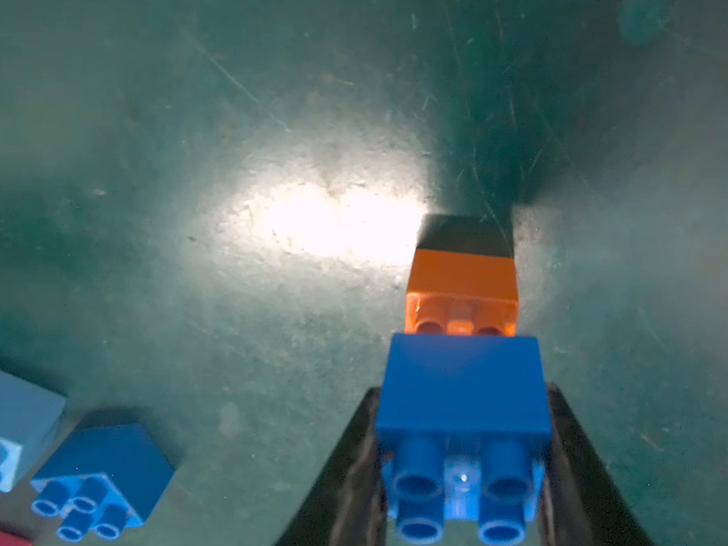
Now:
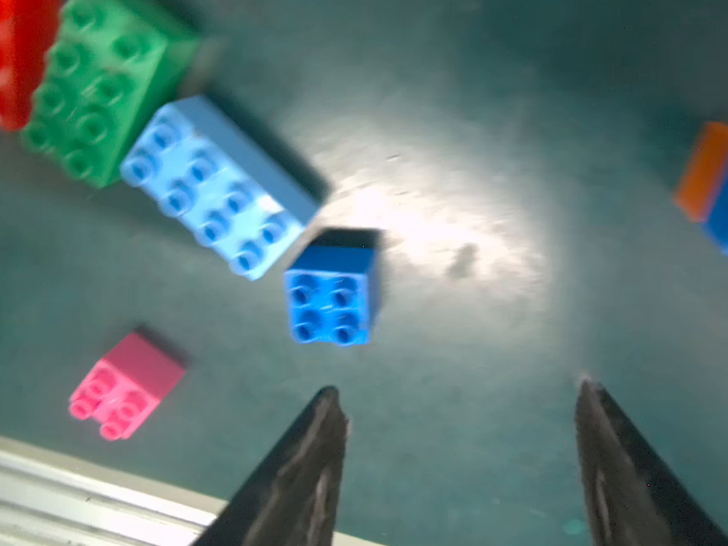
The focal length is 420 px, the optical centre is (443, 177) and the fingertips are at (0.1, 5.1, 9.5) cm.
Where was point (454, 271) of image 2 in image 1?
[220, 425]
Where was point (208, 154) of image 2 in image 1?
out of view
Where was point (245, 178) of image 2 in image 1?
out of view
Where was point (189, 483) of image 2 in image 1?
out of view
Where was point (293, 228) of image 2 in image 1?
[9, 446]
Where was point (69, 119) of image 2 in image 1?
out of view
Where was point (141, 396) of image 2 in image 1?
out of view
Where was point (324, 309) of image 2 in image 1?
[81, 510]
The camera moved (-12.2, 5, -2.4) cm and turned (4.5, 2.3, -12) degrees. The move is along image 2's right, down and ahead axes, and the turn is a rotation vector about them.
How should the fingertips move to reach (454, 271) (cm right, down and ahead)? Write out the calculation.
Same point in image 1: (220, 425)
Lens distortion: small
Without the rotation = (220, 425) rotated by (-4.5, -2.3, 12) degrees = (132, 420)
Parallax in x = 132 - 454 = -322 px
Pixels from centre = 132 - 443 = -311 px
Depth = (focal length · move right - pixels from centre · move ahead) / parallax = (420 · (-12.2) - (-311) · (-2.4)) / (-322) = (-5124 - 746.4) / (-322) = -5870.4 / (-322) = 18.2 cm
Right of the camera ≈ 0.5 cm
Down from the camera ≈ 3.8 cm
Offset = (right, down, depth) - fingertips = (0.5, 3.8, 18.2) - (0.1, 5.1, 9.5) = (0.4, -1.3, 8.7) cm
Between the fingers? no
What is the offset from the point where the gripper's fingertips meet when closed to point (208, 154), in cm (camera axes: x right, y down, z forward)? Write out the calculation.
Same point in image 1: out of view, so can't triangulate
Depth by eye ≈ 15.5 cm
Right of the camera = (x - centre x) · depth / focal length = (208 - 443) · 15.5 / 420 = -8.7 cm
Down from the camera = (y - centre y) · depth / focal length = (154 - 177) · 15.5 / 420 = -0.8 cm
Offset = (right, down, depth) - fingertips = (-8.7, -0.8, 15.5) - (0.1, 5.1, 9.5) = (-8.8, -5.9, 6.0) cm
Between the fingers? no
